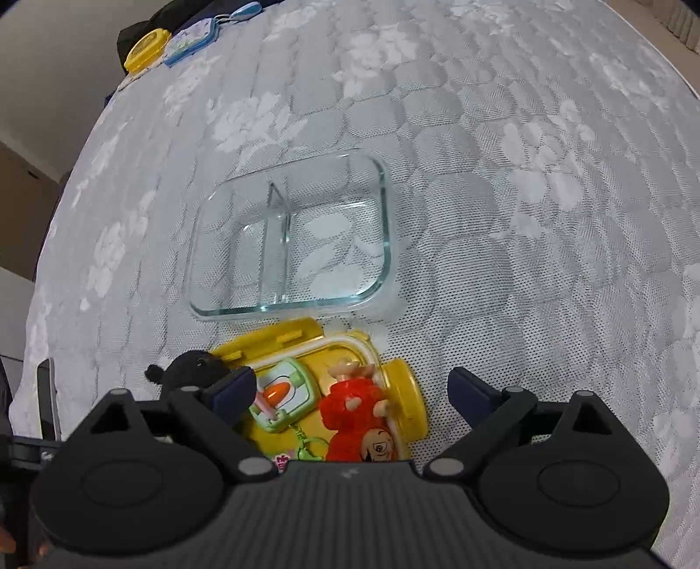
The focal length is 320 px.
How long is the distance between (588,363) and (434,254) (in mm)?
168

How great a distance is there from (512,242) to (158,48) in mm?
980

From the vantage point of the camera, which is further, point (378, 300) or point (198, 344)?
point (198, 344)

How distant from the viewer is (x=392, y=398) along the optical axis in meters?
0.228

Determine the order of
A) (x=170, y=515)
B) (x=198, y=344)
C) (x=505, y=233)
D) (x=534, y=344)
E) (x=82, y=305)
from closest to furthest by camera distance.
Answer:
(x=170, y=515), (x=534, y=344), (x=505, y=233), (x=198, y=344), (x=82, y=305)

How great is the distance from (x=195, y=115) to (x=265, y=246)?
0.331m

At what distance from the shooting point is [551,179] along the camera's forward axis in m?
0.270

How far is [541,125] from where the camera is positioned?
288 mm

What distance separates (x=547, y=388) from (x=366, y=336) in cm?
15.9

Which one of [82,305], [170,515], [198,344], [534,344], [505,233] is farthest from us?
[82,305]

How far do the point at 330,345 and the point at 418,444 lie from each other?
0.359ft

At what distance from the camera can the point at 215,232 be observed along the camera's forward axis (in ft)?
1.139

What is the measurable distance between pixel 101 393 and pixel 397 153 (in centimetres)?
46.8

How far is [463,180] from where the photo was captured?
0.293 metres

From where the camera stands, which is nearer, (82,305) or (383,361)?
(383,361)

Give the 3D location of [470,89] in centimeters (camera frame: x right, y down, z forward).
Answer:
(15.3, -25.9, 32.8)

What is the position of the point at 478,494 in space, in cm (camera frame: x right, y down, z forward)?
(2.4, 3.7, 4.9)

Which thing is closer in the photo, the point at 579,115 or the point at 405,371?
the point at 405,371

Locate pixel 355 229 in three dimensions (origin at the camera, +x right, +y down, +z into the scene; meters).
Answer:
(0.006, -0.064, 0.305)

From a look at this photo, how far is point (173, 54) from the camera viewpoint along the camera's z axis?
54.6 centimetres

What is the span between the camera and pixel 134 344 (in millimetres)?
329

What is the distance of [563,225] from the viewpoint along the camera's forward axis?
255 mm

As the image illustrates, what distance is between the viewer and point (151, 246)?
37.0cm
